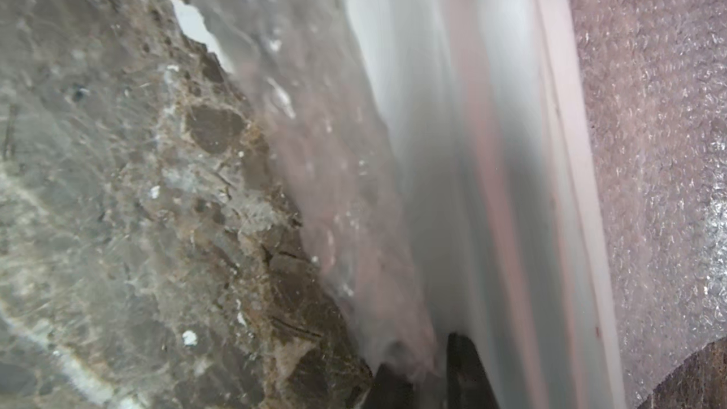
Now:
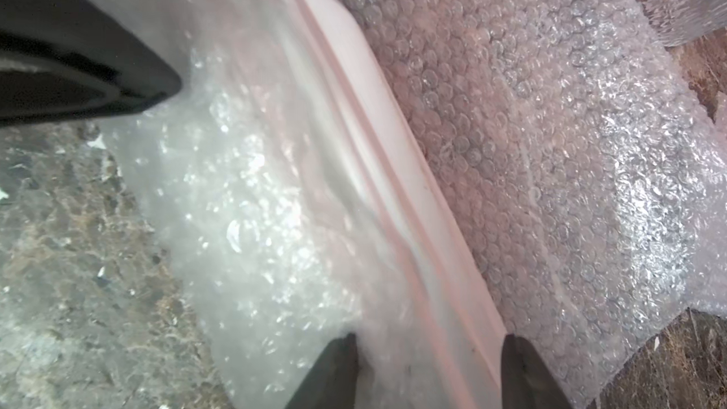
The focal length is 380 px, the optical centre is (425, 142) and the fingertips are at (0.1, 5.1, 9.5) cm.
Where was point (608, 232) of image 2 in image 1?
[694, 240]
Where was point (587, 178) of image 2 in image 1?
[687, 186]
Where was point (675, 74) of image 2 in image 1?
out of view
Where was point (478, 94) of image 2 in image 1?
[621, 81]
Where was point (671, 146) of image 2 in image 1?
out of view
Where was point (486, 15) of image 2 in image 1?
[640, 8]
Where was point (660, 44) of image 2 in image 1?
out of view
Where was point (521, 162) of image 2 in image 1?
[639, 156]
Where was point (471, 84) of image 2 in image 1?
[617, 71]
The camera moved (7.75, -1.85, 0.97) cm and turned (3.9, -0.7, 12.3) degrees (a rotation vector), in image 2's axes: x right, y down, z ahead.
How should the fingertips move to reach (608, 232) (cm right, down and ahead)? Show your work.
Same point in image 1: (694, 240)
Lens distortion: small
Without the rotation = (694, 240) rotated by (-3.9, 0.7, -12.3) degrees = (723, 207)
Disparity in x = 723 - 608 = 115 px
Pixels from centre = 723 - 425 = 298 px
Depth = (focal length × move right - pixels from centre × move ahead) / disparity = (380 × 7.75 - 298 × 0.97) / 115 = (2945 - 289.06) / 115 = 2655.94 / 115 = 23.1 cm
Right of the camera ≈ 11.0 cm
Down from the camera ≈ 5.1 cm
From the fingertips = (right, down, depth) - fingertips = (11.0, 5.1, 23.1) - (0.1, 5.1, 9.5) = (10.9, 0.0, 13.6) cm
Would the fingertips close on that exact spot? no
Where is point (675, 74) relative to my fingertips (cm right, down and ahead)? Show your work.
Same point in image 1: out of view, so can't triangulate
Depth by eye ≈ 26.3 cm
Right of the camera ≈ 17.3 cm
Down from the camera ≈ -4.4 cm
From the fingertips = (right, down, depth) - fingertips = (17.3, -4.4, 26.3) - (0.1, 5.1, 9.5) = (17.2, -9.5, 16.8) cm
Would the fingertips close on that exact spot? no
